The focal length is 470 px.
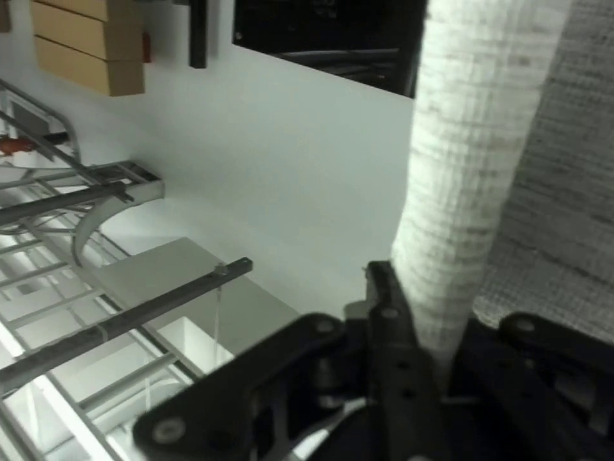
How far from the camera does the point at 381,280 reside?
0.15 m

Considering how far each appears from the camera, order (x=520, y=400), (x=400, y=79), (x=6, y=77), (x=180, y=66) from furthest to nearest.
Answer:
(x=6, y=77)
(x=180, y=66)
(x=400, y=79)
(x=520, y=400)

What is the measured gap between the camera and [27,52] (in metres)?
2.81

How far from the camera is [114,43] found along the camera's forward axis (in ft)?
6.32

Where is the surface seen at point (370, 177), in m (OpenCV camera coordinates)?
(0.219, -0.182, 1.623)

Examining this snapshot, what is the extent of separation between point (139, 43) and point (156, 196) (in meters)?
0.76

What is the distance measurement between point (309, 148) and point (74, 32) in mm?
1136

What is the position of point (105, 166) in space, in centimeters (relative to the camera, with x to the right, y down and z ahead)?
(-108.5, -34.6, 250.9)

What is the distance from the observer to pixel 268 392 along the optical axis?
9.9 centimetres

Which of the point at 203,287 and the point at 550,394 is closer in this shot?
the point at 550,394

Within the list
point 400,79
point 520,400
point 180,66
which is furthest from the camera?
point 180,66

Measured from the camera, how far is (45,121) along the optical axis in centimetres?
295.7

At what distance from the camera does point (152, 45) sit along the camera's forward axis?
2.11 metres

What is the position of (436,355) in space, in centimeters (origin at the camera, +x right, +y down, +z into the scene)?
(3.1, 3.0, 11.3)

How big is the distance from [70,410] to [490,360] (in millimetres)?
1396

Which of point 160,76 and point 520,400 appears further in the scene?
point 160,76

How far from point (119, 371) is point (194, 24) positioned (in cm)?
133.6

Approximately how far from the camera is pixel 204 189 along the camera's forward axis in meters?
2.23

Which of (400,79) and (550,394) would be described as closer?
(550,394)

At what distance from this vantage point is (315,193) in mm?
1807

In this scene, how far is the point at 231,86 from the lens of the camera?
6.241 feet

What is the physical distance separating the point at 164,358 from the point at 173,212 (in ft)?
3.83

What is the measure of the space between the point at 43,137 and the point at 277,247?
1.84 m
